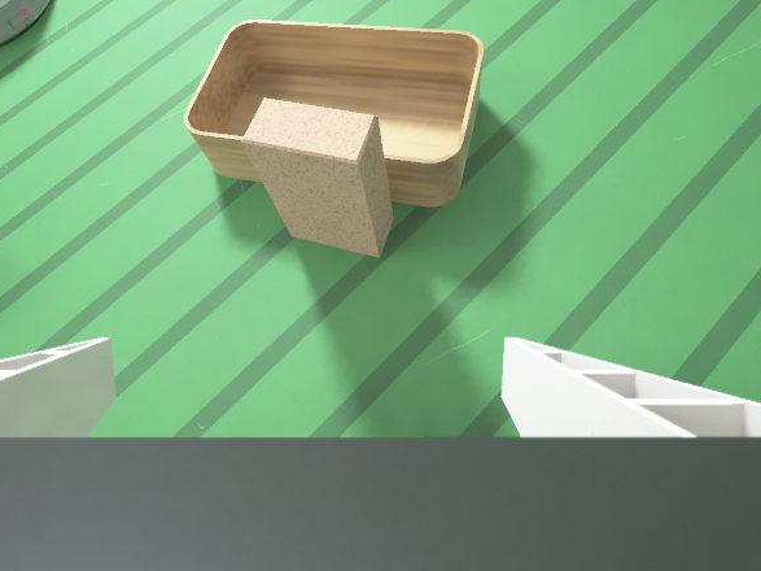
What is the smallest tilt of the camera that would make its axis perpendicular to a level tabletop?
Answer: Around 24°
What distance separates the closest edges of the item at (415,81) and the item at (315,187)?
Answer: Around 6 millimeters
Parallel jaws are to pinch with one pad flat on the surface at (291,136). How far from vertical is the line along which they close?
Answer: Around 0°
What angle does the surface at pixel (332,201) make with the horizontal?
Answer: Around 90°
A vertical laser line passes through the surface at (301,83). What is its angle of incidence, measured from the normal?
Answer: Around 0°
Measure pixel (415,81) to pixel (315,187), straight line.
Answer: Around 100 millimeters
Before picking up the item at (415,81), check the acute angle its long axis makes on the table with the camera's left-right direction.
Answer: Around 14°
